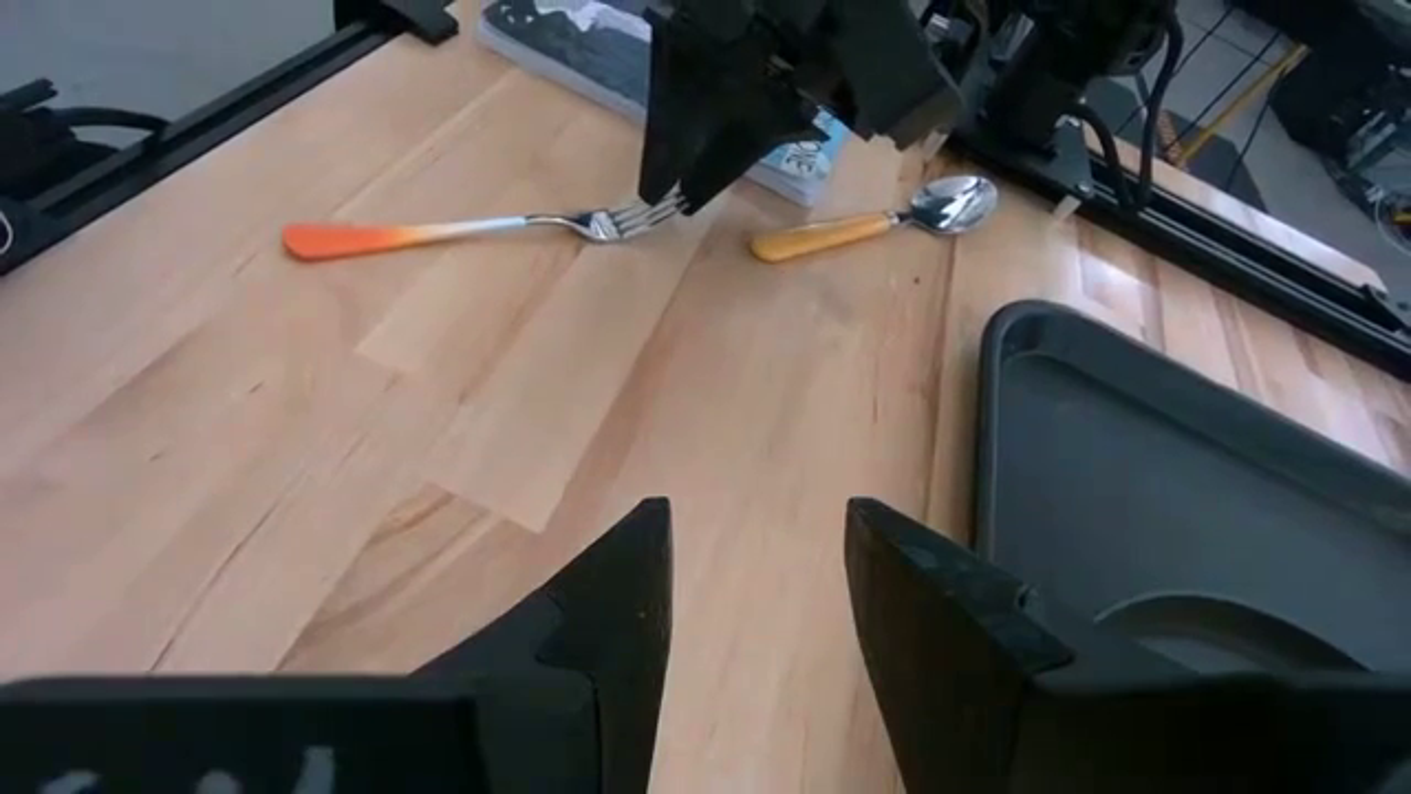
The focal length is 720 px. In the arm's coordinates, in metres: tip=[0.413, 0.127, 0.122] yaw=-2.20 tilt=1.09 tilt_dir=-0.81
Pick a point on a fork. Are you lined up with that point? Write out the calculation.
Fork: at (475, 228)
Going straight down, the gripper lands at: (585, 745)
Gap right in the image ~ -0.073 m
Gap up in the image ~ 0.199 m
Image right, in the arm's axes = (cos(yaw), sin(yaw)) = (cos(-2.20), sin(-2.20)) = (-0.589, -0.808)
Image up, in the arm's axes = (-sin(yaw), cos(yaw)) = (0.808, -0.589)
Move = gap right * image right + gap up * image up = -0.073 * (-0.589, -0.808) + 0.199 * (0.808, -0.589) = (0.204, -0.058) m
Target = tip + move = (0.413, 0.127) + (0.204, -0.058) = (0.617, 0.069) m
Length of the move = sqrt(0.204**2 + (-0.058)**2) = 0.212 m
Lined up (within 0.02 m)? 0.212 >= 0.02, so no
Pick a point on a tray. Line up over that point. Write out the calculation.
Tray: at (1037, 444)
Going straight down, the gripper lands at: (585, 745)
Gap right in the image ~ 0.209 m
Gap up in the image ~ 0.155 m
Image right, in the arm's axes = (cos(yaw), sin(yaw)) = (cos(-2.20), sin(-2.20)) = (-0.589, -0.808)
Image up, in the arm's axes = (-sin(yaw), cos(yaw)) = (0.808, -0.589)
Move = gap right * image right + gap up * image up = 0.209 * (-0.589, -0.808) + 0.155 * (0.808, -0.589) = (0.002, -0.260) m
Target = tip + move = (0.413, 0.127) + (0.002, -0.260) = (0.415, -0.133) m
Length of the move = sqrt(0.002**2 + (-0.260)**2) = 0.260 m
Already lined up (within 0.02 m)? 0.260 >= 0.02, so no
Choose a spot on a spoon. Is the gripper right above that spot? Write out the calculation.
Spoon: at (882, 219)
Going straight down, the gripper lands at: (585, 745)
Gap right in the image ~ 0.138 m
Gap up in the image ~ 0.288 m
Image right, in the arm's axes = (cos(yaw), sin(yaw)) = (cos(-2.20), sin(-2.20)) = (-0.589, -0.808)
Image up, in the arm's axes = (-sin(yaw), cos(yaw)) = (0.808, -0.589)
Move = gap right * image right + gap up * image up = 0.138 * (-0.589, -0.808) + 0.288 * (0.808, -0.589) = (0.151, -0.281) m
Target = tip + move = (0.413, 0.127) + (0.151, -0.281) = (0.564, -0.154) m
Length of the move = sqrt(0.151**2 + (-0.281)**2) = 0.319 m
Lined up (within 0.02 m)? 0.319 >= 0.02, so no
